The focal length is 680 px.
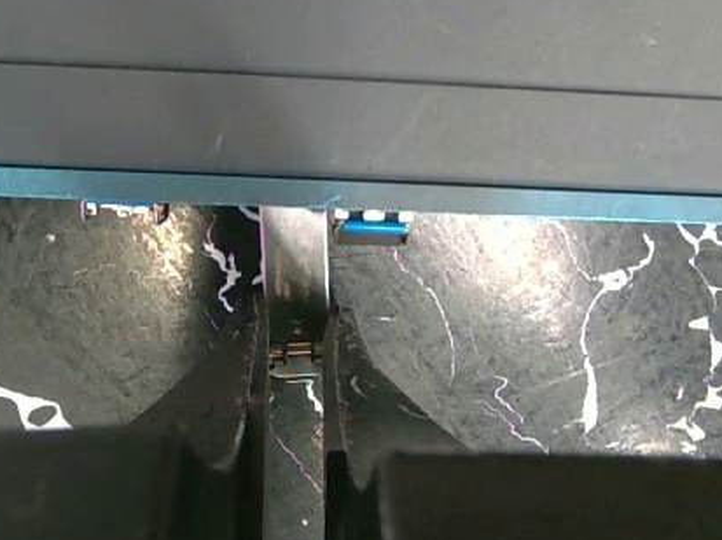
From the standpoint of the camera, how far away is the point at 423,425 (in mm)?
87

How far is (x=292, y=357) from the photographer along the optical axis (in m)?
0.151

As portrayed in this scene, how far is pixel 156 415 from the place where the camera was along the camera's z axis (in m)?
0.085

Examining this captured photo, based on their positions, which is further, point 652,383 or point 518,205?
point 652,383

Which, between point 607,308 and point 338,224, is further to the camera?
point 607,308

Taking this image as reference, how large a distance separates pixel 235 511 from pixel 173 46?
0.217ft

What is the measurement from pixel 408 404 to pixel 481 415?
3.24 inches

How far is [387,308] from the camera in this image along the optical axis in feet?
0.527

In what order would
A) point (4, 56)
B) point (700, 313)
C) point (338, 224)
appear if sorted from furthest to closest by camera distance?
point (700, 313)
point (338, 224)
point (4, 56)

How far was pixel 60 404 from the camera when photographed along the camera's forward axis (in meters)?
0.158

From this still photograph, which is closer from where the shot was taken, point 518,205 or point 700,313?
point 518,205

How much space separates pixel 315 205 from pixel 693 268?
104 mm

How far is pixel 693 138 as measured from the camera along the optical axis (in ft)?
0.369

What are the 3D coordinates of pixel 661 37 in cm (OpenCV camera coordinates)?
(4.7, -3.6, 10.7)

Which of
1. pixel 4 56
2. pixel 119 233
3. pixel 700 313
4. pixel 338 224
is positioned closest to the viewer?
pixel 4 56

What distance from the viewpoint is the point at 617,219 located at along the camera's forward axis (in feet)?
0.379

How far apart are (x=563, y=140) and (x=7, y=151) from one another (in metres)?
0.087

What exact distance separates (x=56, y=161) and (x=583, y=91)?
8.3 centimetres

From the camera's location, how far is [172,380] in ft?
0.523

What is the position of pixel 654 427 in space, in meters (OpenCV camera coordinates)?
(0.073, 0.039, 0.178)

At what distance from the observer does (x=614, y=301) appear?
167mm

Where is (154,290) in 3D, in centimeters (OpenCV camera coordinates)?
(-4.7, 0.5, 15.3)
